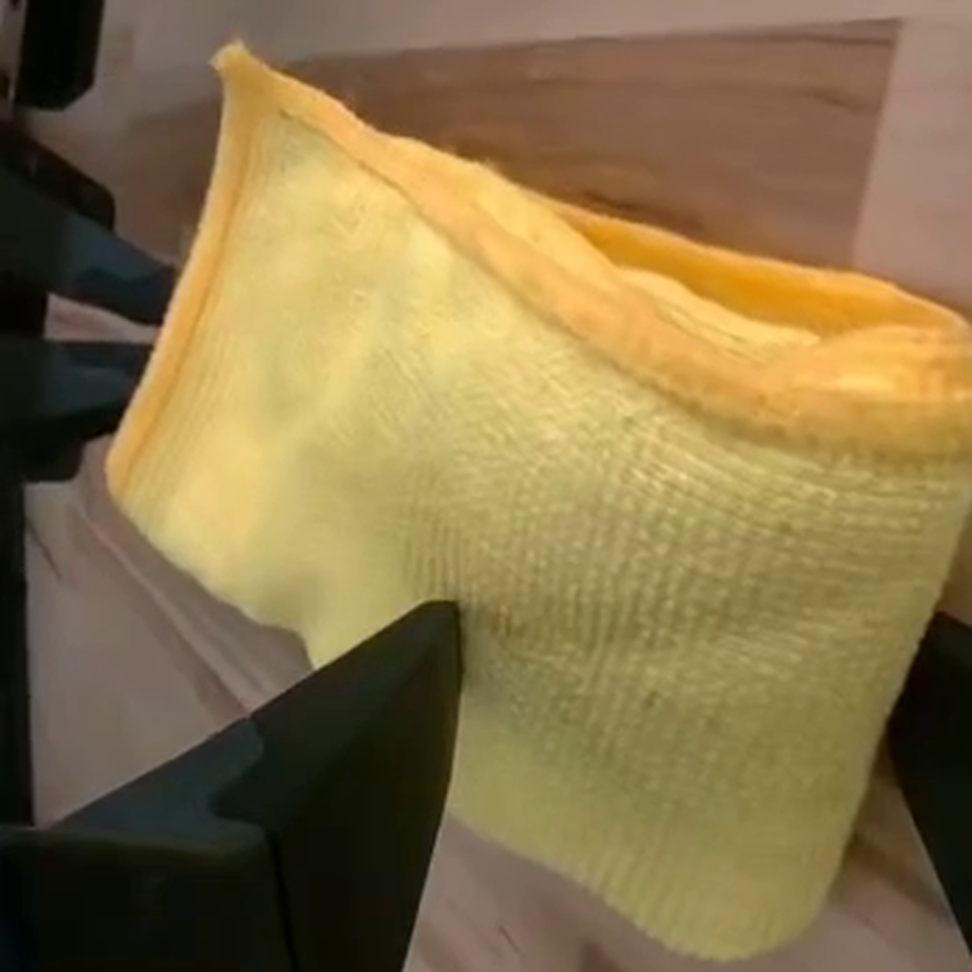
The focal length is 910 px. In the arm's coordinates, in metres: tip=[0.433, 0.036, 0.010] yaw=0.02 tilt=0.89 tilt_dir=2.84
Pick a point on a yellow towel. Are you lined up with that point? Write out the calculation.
Yellow towel: pixel (590, 425)
Where the gripper would land if it went straight down: (677, 639)
Error right in the picture ≈ 0.004 m
Error up in the picture ≈ 0.027 m
Picture right, in the arm's axes = (cos(yaw), sin(yaw)) = (cos(0.02), sin(0.02)) = (1.000, 0.020)
Picture up, in the arm's axes = (-sin(yaw), cos(yaw)) = (-0.020, 1.000)
Move = error right · picture right + error up · picture up = 0.004 · (1.000, 0.020) + 0.027 · (-0.020, 1.000) = (0.003, 0.027) m
Goal = tip + move = (0.433, 0.036) + (0.003, 0.027) = (0.436, 0.063) m
Length of the move = √(0.003² + 0.027²) = 0.027 m
Lined up (within 0.02 m)? 0.027 ≥ 0.02, so no
